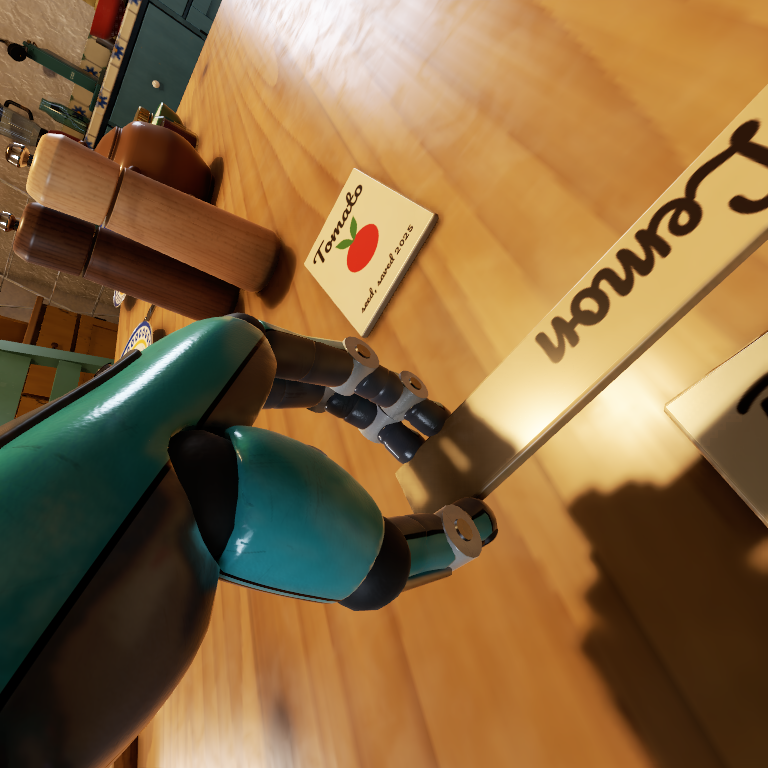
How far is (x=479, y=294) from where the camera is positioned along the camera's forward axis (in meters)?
0.20

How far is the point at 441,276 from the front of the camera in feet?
0.73

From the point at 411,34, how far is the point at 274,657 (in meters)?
0.39

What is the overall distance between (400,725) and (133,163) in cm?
60.4

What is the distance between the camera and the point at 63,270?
368mm

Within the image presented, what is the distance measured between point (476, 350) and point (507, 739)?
0.443ft

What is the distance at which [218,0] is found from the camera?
1.93 m

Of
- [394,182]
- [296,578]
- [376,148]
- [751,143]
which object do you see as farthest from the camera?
[376,148]

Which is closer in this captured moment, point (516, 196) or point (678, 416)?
point (678, 416)

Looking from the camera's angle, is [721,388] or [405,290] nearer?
[721,388]

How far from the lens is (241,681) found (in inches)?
10.67

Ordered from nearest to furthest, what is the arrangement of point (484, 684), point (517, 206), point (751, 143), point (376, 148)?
1. point (751, 143)
2. point (484, 684)
3. point (517, 206)
4. point (376, 148)

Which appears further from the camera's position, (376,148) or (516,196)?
(376,148)

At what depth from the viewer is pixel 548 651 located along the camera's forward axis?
0.468 feet

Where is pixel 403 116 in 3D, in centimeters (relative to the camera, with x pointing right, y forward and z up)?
(1.2, 28.6, 16.5)

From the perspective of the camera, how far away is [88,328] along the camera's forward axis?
2.54 meters

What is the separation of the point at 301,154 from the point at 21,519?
1.373 feet

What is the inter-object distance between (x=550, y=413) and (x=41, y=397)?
8.467 feet

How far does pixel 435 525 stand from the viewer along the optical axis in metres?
0.09

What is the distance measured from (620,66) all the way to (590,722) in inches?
8.69

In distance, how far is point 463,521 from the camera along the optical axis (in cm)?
9.1

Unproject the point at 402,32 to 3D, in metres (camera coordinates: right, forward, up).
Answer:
(0.013, 0.313, 0.238)

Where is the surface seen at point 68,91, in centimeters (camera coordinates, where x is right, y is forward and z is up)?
(-167.8, 246.0, 155.5)
